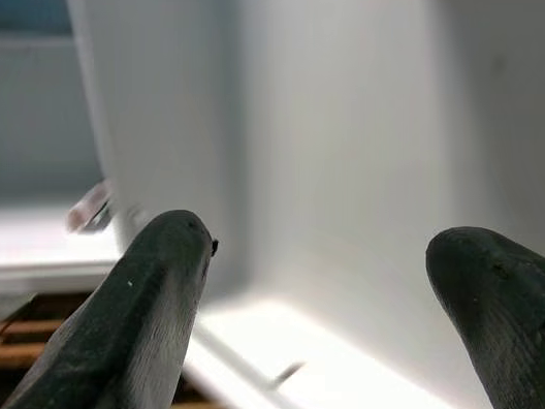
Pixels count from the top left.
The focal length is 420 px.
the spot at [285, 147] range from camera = 21 cm
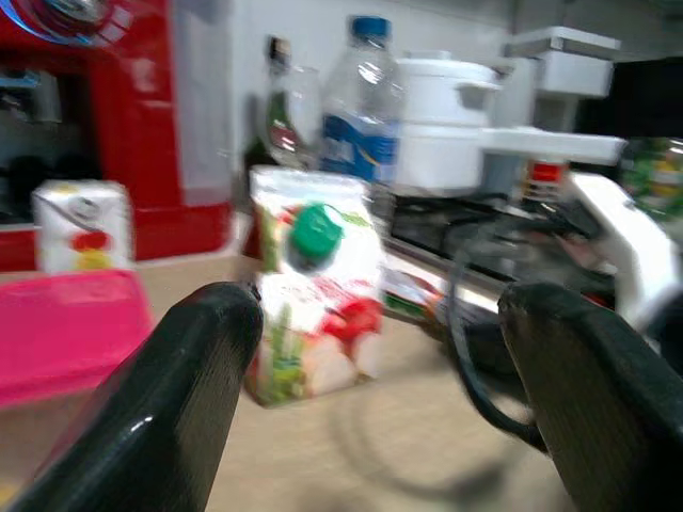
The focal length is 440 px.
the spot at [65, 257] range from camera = 24 cm
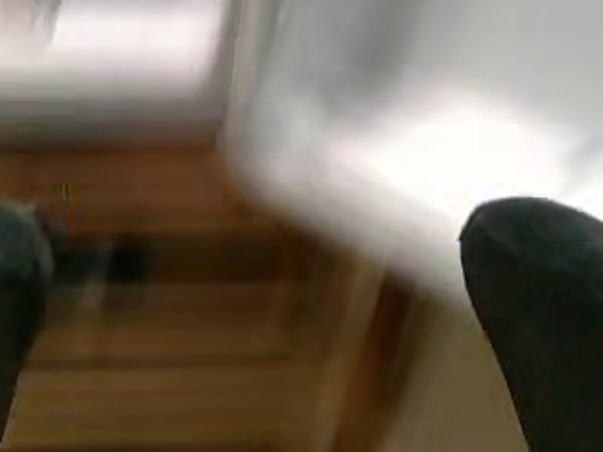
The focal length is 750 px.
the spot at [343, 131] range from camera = 31 cm
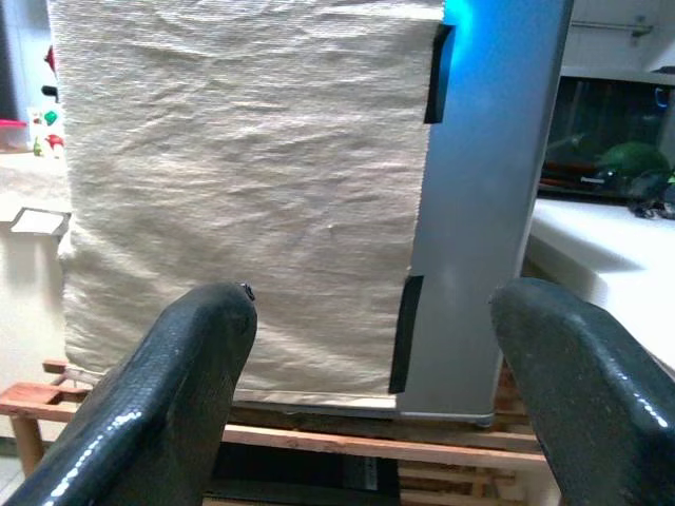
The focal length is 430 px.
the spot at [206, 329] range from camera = 7 cm
